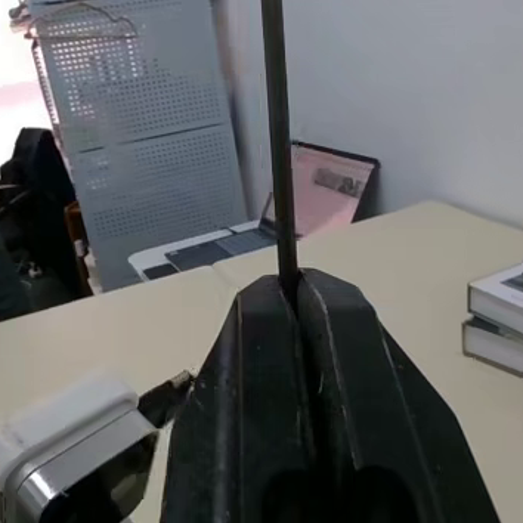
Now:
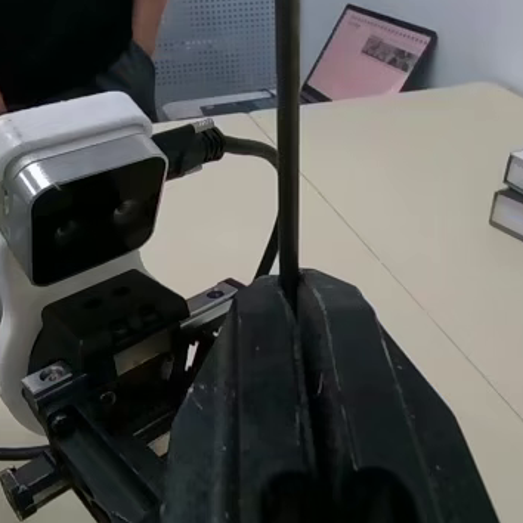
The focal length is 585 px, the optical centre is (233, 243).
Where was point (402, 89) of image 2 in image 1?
[355, 217]
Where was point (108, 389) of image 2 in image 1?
out of view
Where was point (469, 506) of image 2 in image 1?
on the gripper
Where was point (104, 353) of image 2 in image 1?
out of view
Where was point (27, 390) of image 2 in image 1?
out of view
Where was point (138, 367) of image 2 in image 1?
out of view
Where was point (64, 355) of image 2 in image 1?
out of view
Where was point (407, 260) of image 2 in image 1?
hidden
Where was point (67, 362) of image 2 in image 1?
out of view
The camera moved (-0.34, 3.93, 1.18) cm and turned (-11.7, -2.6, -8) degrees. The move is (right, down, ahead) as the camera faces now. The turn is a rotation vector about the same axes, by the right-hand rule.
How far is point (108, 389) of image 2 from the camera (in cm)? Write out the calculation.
Same point in image 1: out of view, so can't triangulate
Estimated depth ≈ 16.6 cm
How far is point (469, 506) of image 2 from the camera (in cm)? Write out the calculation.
Same point in image 1: it moves with the camera, so can't triangulate
Estimated depth ≈ 5.7 cm
